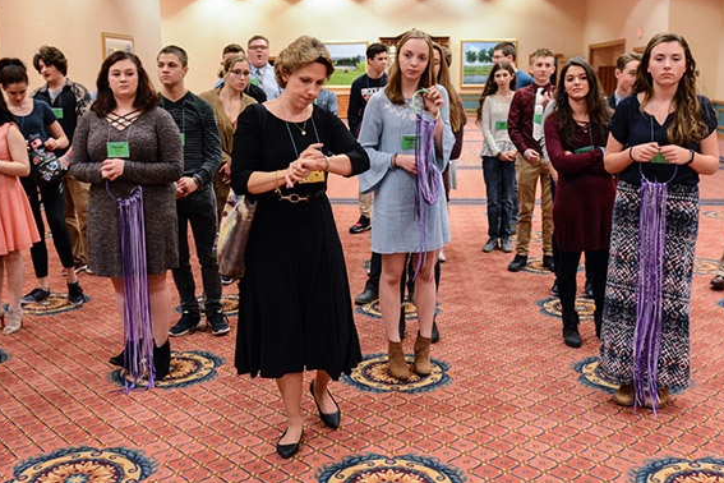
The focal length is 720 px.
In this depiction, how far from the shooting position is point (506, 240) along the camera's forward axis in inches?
264

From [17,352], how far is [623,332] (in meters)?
3.34

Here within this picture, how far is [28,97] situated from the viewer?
529 cm

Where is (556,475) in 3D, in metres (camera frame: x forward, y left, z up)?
(2.75, -0.74, -0.90)

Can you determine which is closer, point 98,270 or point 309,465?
point 309,465

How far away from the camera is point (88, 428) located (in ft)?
10.6

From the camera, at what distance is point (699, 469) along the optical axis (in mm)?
2767

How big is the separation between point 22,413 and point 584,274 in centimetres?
418

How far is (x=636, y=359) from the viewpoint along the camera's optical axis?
10.6ft

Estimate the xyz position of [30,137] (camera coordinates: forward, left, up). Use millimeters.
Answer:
(5050, 2327, 730)

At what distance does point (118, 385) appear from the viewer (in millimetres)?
3711

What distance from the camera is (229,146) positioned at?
5.06 m

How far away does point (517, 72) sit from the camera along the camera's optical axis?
7545 millimetres

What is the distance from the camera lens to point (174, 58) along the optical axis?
4.07m

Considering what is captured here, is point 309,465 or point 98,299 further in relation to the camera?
point 98,299

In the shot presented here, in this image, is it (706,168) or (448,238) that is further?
(448,238)

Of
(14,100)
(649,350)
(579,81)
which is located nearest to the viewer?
(649,350)

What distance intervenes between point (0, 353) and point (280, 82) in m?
2.51

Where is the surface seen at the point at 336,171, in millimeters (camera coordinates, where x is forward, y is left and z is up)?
(2776, 99, 269)

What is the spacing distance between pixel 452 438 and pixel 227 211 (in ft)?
4.46

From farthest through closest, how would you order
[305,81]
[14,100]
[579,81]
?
[14,100], [579,81], [305,81]

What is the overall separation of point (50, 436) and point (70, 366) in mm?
875

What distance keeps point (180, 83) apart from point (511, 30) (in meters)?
20.4
